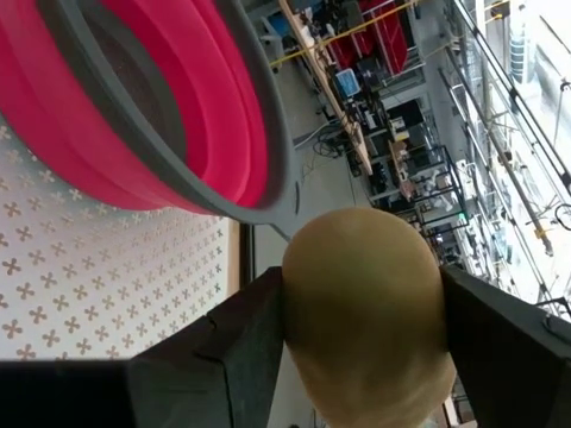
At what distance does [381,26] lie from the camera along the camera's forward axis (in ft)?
13.864

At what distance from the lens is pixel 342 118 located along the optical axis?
2.636m

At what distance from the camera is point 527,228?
13.748 ft

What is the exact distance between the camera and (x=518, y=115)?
4.137m

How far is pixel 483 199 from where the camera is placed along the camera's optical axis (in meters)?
4.548

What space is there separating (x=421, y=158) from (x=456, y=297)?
17.476 feet

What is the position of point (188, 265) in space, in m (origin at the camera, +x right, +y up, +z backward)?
(-0.064, -0.035, -0.266)

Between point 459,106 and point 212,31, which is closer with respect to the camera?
point 212,31

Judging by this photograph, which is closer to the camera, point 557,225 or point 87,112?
point 87,112

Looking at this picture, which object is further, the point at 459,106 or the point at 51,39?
the point at 459,106

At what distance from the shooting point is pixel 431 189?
16.336 feet

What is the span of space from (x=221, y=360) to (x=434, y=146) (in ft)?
17.549

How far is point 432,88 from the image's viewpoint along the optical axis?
5.001 meters

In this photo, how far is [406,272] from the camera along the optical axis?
0.091 m

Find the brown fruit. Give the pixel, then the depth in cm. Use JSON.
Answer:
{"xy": [364, 310], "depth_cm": 8.9}

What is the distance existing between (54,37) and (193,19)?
162 millimetres

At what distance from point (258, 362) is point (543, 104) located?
4942mm

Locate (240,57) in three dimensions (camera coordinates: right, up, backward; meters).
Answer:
(-0.033, 0.118, -0.294)
